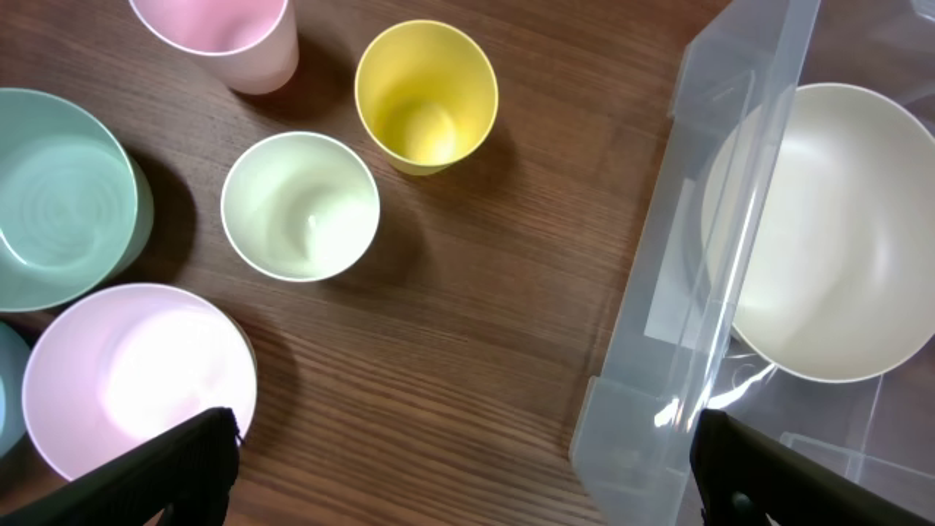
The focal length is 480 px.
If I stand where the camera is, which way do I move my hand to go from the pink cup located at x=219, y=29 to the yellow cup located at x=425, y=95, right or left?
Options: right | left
right
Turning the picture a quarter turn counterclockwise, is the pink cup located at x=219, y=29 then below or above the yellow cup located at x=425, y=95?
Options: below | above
below
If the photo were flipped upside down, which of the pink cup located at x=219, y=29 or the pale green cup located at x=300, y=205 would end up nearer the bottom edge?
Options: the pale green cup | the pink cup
the pink cup
